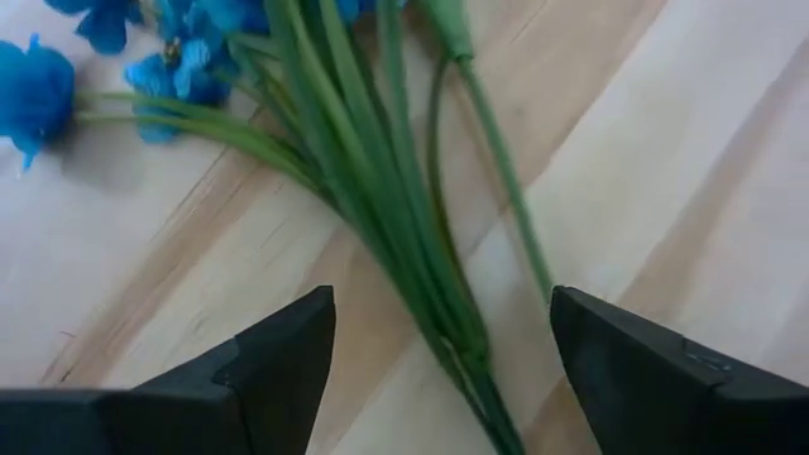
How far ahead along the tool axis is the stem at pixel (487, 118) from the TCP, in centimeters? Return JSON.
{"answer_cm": 3.8}

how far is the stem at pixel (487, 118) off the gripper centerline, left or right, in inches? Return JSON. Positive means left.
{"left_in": -0.6}

